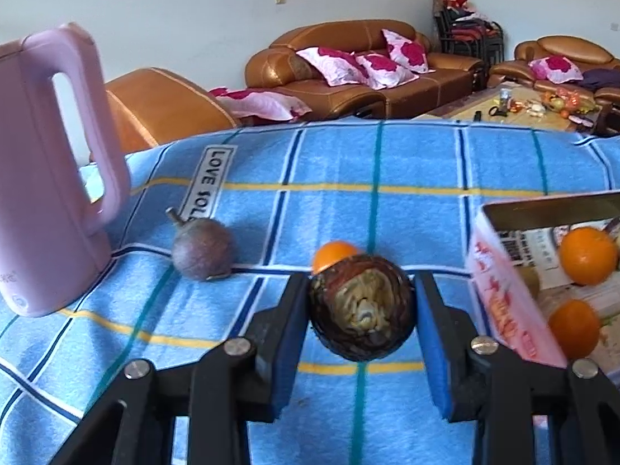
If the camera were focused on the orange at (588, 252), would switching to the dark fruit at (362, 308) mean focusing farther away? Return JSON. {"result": "no"}
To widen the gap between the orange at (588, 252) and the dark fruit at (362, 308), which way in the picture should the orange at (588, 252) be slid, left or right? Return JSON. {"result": "right"}
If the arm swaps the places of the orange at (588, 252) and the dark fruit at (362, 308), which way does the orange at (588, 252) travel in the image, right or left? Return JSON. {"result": "left"}
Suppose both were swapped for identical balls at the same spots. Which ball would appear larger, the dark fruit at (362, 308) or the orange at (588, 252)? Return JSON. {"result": "the dark fruit"}
